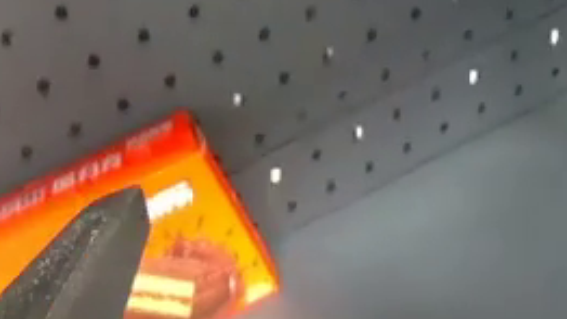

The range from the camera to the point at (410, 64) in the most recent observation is 381 millimeters.
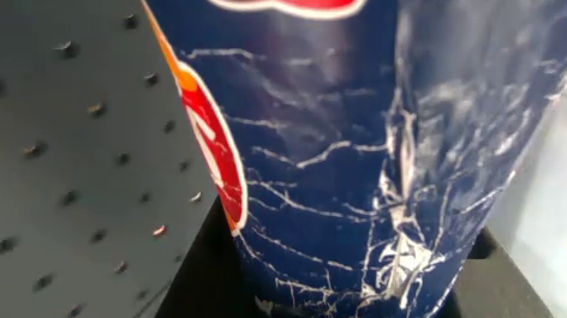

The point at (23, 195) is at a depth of 133 millimeters.
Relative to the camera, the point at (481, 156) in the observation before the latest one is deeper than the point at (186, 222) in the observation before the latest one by 69 millimeters.
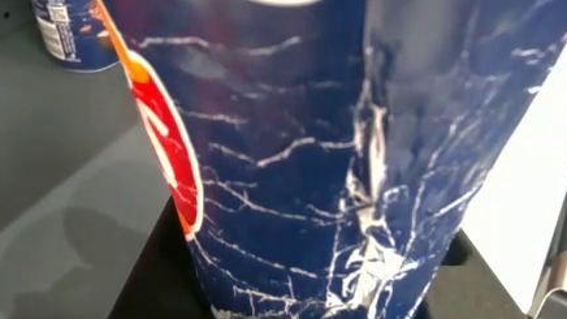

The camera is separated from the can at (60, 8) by 290 millimeters.
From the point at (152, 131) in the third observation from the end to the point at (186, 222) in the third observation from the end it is 45 millimeters.
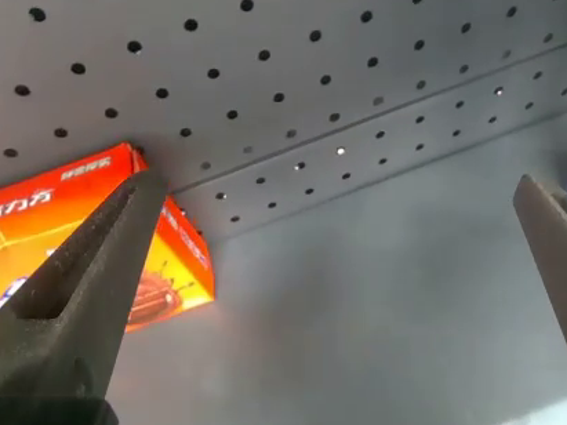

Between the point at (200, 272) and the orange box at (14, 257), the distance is 90 millimeters.
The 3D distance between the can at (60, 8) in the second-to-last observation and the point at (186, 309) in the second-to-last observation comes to 288 millimeters.
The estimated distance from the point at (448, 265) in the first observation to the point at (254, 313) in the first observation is 106 millimeters.
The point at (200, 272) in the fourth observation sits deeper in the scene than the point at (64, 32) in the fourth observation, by 80 millimeters.
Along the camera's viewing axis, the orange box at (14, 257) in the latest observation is 201 millimeters out.
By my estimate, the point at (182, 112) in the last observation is 216 millimeters from the camera.
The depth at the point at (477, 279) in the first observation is 343 millimeters.
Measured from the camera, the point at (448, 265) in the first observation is 355 millimeters away.
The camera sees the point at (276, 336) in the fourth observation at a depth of 250 millimeters.
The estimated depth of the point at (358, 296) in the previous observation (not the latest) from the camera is 66 millimeters.
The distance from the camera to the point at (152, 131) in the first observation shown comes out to 346 millimeters.
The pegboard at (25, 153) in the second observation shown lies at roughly 129 millimeters from the camera.
